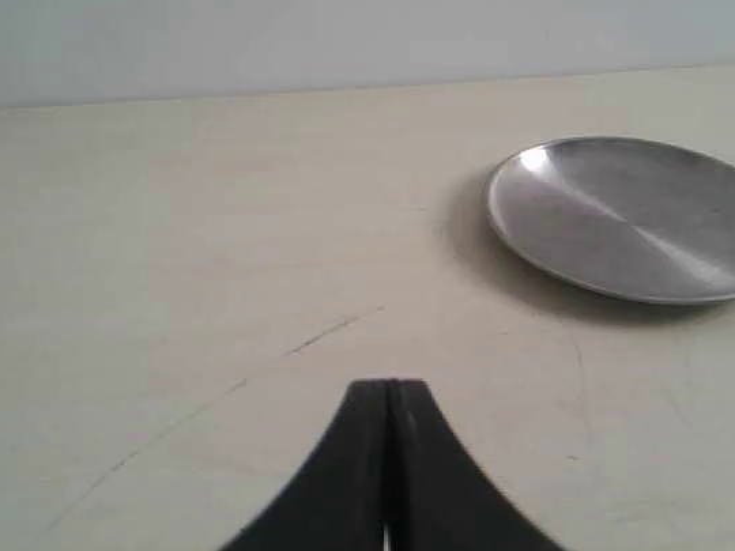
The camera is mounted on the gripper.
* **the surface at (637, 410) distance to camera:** 331 mm
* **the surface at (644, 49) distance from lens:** 665 mm
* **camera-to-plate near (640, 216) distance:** 461 mm
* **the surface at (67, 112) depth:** 628 mm
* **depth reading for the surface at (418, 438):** 94 mm
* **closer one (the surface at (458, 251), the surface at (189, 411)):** the surface at (189, 411)
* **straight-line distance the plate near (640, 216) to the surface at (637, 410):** 178 mm
